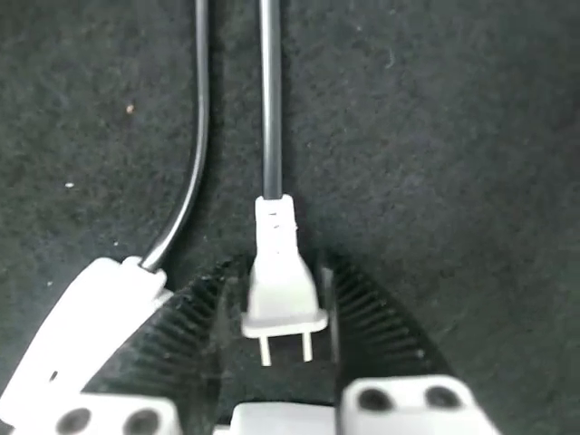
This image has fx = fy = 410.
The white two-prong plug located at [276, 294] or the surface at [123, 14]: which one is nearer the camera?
The surface at [123, 14].
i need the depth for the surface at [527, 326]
0.129 m.
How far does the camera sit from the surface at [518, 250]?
0.118 m.
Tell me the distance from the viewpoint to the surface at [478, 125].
0.103 m.
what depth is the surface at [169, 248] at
0.112 m.
